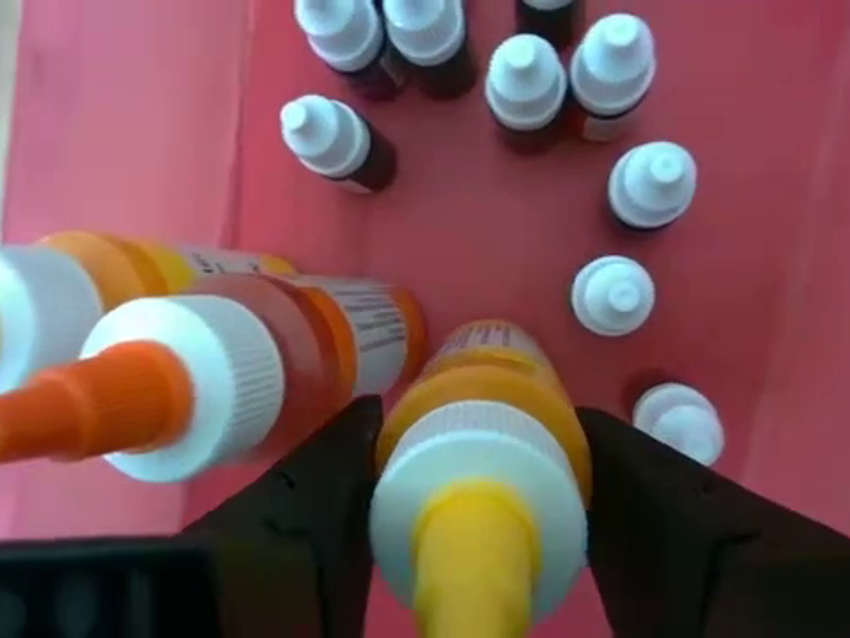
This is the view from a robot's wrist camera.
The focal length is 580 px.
- Locate an orange-tipped bottle with one point. Answer "none" if you can't see it.
- x=158, y=383
- Find a yellow-tipped bottle. Give the pixel, then the depth in centimeters. Answer "none" if you can't see it.
- x=480, y=477, 7.1 cm
- At which pixel can you see any small white-capped bottles, and how far away, in centimeters? Answer "none" if you can't see it.
- x=615, y=293, 12.3 cm
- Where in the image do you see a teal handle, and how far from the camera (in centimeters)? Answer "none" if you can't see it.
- none
